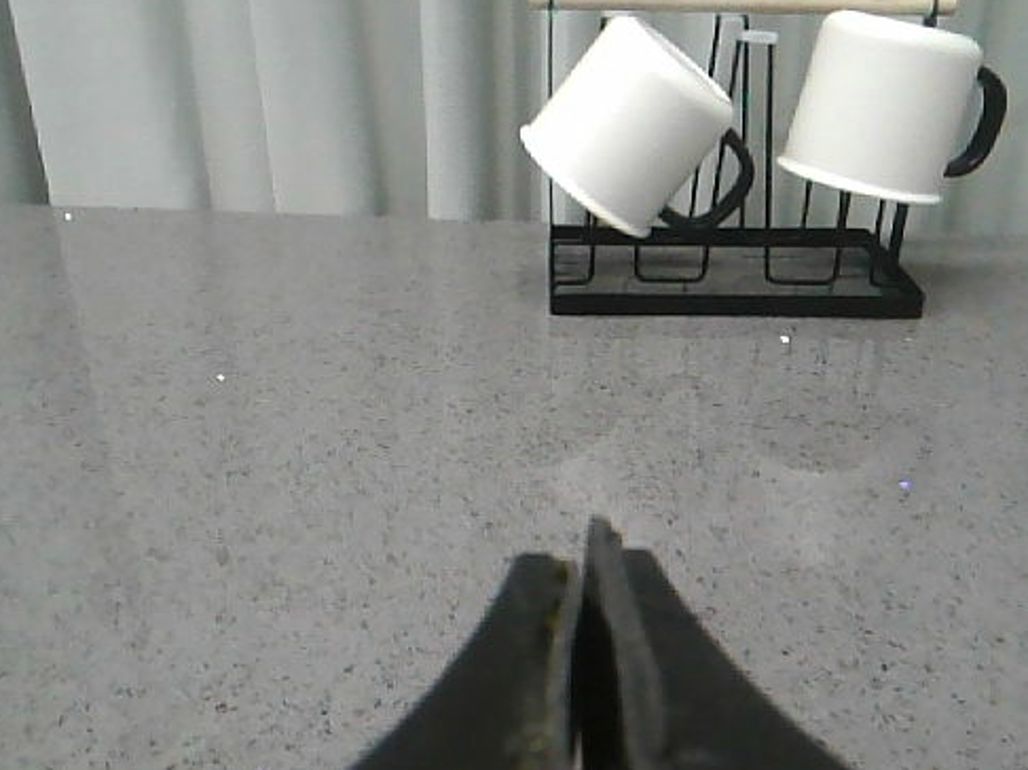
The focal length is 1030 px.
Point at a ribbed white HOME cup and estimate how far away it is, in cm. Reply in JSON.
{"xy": [635, 115], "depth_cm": 54.3}
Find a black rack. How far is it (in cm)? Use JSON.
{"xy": [815, 267], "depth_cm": 69.7}
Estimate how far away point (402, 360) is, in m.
0.571
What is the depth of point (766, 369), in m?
0.566
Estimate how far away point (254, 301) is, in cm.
64.3
